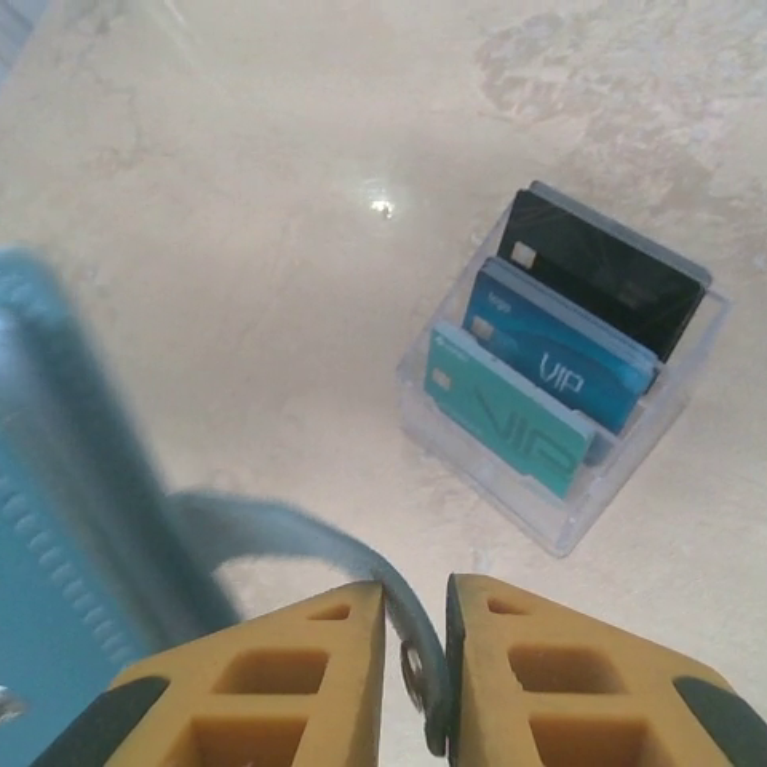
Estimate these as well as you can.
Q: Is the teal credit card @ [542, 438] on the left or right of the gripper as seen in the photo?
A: Right.
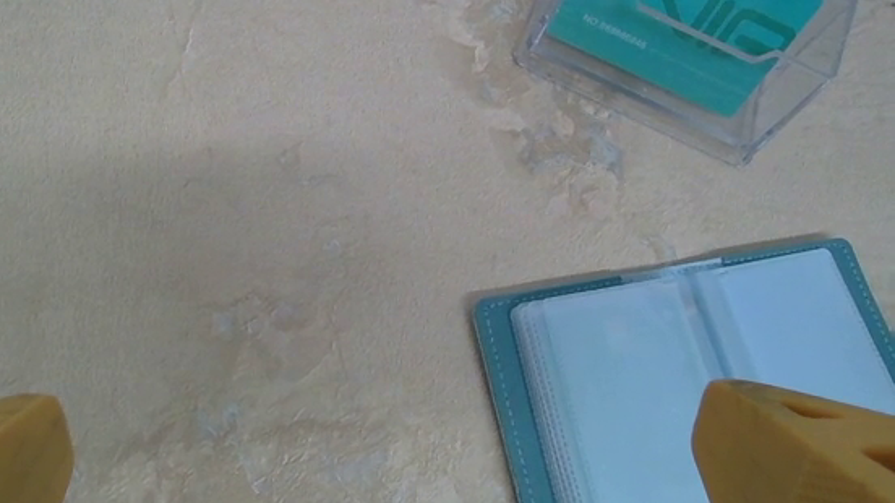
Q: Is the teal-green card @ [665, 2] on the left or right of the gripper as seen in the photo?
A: Right.
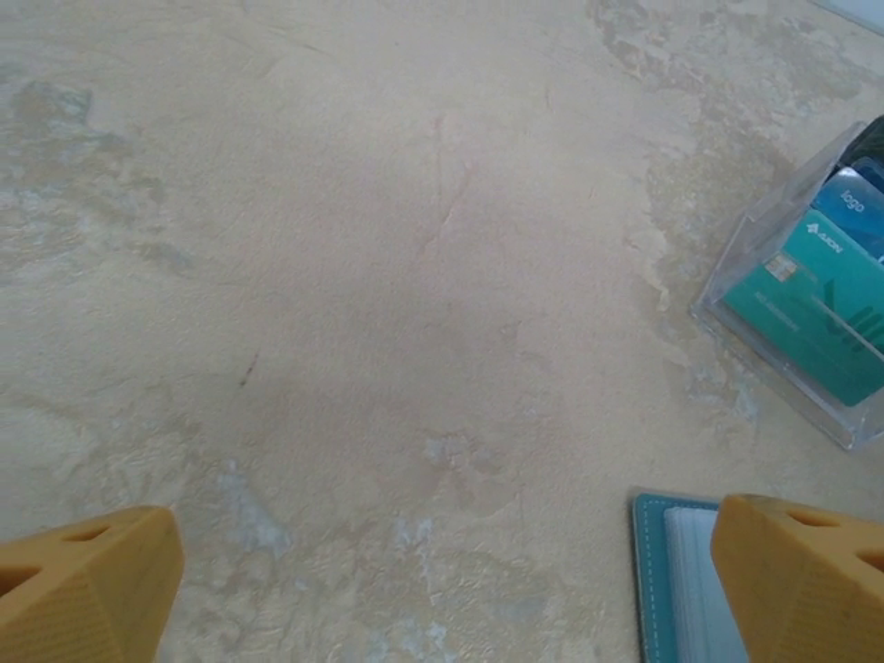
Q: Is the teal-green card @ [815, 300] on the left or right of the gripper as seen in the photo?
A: Right.
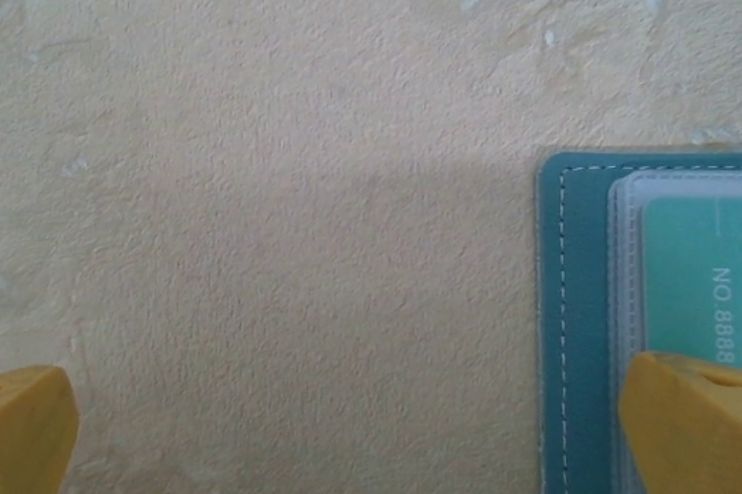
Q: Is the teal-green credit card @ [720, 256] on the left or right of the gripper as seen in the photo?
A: Right.
